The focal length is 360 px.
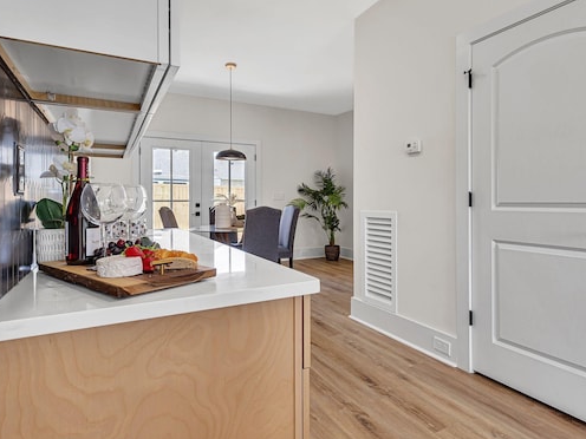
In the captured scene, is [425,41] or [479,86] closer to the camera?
[479,86]

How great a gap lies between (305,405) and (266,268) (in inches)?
15.0

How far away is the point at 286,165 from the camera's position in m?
6.30

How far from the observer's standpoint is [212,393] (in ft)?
2.71

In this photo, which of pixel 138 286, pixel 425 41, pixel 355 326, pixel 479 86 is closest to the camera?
pixel 138 286

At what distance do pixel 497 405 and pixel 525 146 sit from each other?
1.31 meters

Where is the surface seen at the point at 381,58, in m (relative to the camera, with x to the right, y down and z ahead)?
(0.70, -1.28, 2.83)

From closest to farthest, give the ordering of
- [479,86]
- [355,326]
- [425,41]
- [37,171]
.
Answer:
[37,171], [479,86], [425,41], [355,326]

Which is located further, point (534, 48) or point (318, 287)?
point (534, 48)

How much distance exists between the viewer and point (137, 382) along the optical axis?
0.75 metres

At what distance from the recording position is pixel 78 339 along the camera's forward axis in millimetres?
709

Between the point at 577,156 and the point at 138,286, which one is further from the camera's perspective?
the point at 577,156

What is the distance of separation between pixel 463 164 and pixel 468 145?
113mm

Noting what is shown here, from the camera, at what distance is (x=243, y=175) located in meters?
5.91

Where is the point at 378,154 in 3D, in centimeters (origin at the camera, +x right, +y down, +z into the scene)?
(69, -53, 289)

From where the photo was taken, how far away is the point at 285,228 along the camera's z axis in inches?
177

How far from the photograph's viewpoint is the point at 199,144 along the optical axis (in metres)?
5.57

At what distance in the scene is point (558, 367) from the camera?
5.62ft

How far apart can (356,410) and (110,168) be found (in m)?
4.61

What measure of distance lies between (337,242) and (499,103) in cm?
496

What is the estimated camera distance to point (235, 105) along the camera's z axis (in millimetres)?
5829

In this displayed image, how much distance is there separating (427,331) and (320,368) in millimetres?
767

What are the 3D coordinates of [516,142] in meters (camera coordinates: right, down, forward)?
(1.18, -0.41, 1.87)
